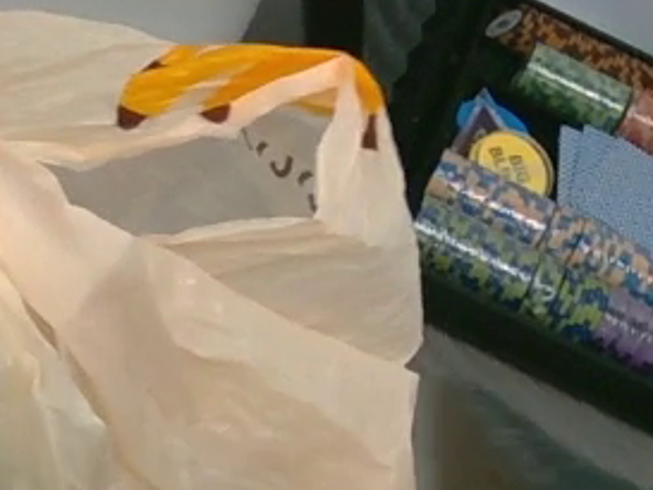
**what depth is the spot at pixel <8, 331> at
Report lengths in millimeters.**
roughly 119 millimeters

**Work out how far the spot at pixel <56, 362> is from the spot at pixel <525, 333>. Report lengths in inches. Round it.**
roughly 17 inches

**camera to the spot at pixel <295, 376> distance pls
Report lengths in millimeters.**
roughly 185 millimeters

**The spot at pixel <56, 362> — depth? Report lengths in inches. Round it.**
roughly 5 inches

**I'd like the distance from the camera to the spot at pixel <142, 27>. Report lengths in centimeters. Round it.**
roughly 45 centimeters

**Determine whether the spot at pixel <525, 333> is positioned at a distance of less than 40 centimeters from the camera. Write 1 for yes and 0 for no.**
0

